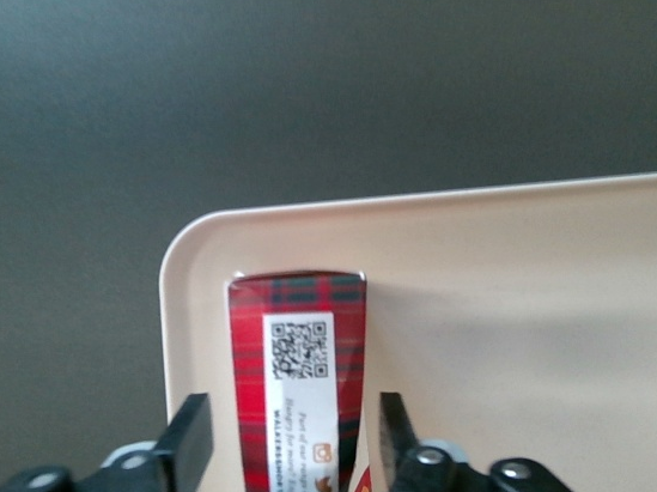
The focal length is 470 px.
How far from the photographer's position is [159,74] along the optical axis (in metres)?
0.246

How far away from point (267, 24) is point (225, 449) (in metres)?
0.220

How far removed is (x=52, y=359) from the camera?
23.4 centimetres

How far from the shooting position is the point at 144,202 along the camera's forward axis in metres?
0.240

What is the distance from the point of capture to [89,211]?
0.788 feet

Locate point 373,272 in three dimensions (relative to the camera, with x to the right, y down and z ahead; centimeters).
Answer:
(2.3, 1.3, 23.2)

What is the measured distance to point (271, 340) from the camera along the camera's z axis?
13.0 cm

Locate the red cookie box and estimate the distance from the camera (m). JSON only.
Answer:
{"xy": [297, 396], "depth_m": 0.127}

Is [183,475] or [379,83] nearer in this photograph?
[183,475]

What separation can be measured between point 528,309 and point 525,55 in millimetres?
130

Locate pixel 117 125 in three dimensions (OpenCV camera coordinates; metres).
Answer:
(-0.111, -0.063, 0.244)

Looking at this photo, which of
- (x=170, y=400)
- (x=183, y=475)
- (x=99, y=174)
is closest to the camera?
(x=183, y=475)

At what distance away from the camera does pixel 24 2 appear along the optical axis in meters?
0.251

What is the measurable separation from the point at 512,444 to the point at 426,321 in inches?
2.85

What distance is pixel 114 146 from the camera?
24.3 cm

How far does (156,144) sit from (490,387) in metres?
0.209

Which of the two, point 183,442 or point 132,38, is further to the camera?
point 132,38

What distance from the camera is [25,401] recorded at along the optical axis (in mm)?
232

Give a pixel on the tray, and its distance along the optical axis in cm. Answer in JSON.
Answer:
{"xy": [512, 313], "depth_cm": 22.8}
